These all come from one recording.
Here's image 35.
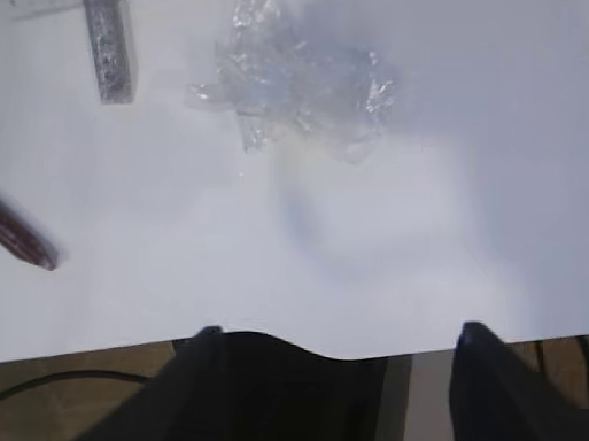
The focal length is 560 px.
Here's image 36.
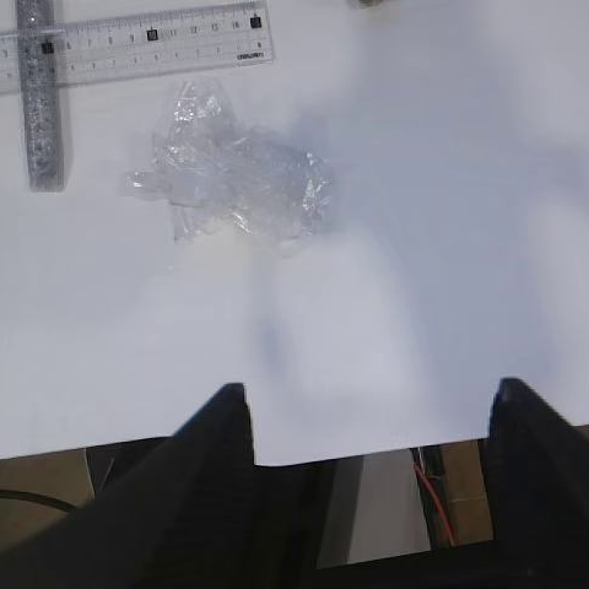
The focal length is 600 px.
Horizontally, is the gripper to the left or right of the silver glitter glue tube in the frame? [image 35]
Right
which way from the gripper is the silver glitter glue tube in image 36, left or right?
Left
